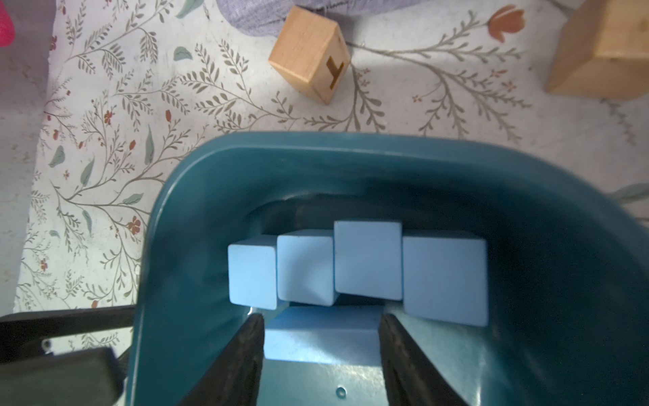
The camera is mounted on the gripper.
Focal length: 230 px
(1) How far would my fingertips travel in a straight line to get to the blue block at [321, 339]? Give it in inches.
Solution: 0.5 inches
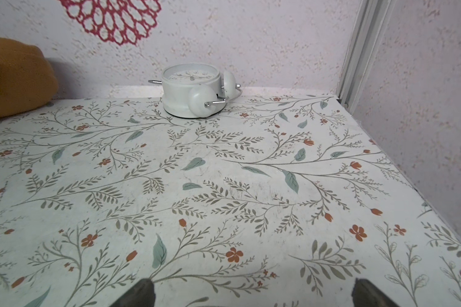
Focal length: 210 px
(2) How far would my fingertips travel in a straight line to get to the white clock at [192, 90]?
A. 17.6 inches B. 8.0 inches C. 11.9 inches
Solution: C
